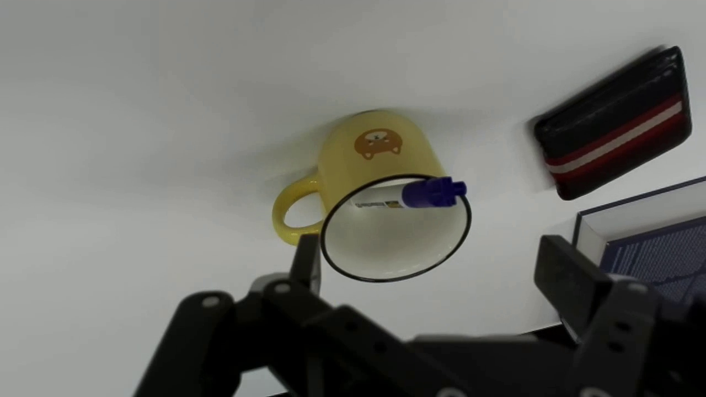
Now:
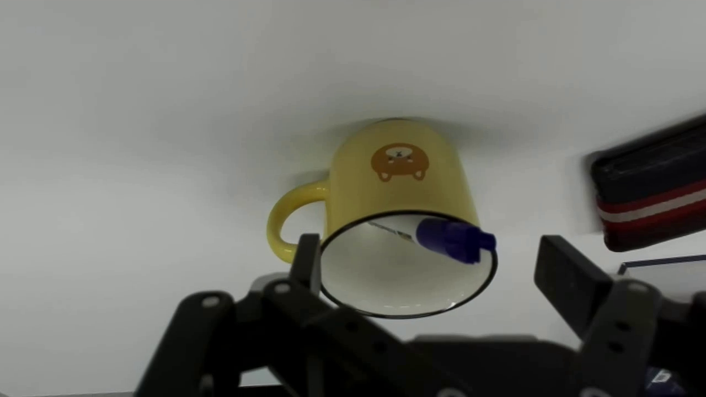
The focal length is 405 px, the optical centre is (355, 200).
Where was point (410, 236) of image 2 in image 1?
[397, 201]
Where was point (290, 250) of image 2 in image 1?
[295, 235]
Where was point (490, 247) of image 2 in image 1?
[461, 193]
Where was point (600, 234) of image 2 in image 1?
[554, 188]
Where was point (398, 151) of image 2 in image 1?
[375, 135]
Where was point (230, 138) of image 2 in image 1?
[227, 149]
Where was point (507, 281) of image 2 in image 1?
[484, 246]
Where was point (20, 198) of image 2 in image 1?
[34, 236]
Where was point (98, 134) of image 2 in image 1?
[107, 162]
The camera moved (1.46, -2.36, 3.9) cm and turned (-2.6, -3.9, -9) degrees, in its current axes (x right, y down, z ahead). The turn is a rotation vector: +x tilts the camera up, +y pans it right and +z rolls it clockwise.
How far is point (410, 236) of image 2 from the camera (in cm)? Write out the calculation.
In image 1: (397, 201)
Lens distortion: small
Without the rotation = (397, 201) rotated by (2.6, 3.9, 9) degrees = (426, 191)
Disparity in y = 191 - 236 = -45 px
Pixels from centre = 191 - 200 = -9 px
Depth = (focal length * move down - pixels from centre * move ahead) / disparity = (405 * (-2.36) - (-9) * 3.9) / (-45) = (-955.8 - (-35.1)) / (-45) = -920.7 / (-45) = 20.5 cm
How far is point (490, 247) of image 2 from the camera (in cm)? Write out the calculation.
In image 1: (461, 193)
Lens distortion: small
Without the rotation = (461, 193) rotated by (2.6, 3.9, 9) degrees = (492, 194)
Disparity in y = 194 - 247 = -53 px
Pixels from centre = 194 - 200 = -6 px
Depth = (focal length * move down - pixels from centre * move ahead) / disparity = (405 * (-2.36) - (-6) * 3.9) / (-53) = (-955.8 - (-23.4)) / (-53) = -932.4 / (-53) = 17.6 cm
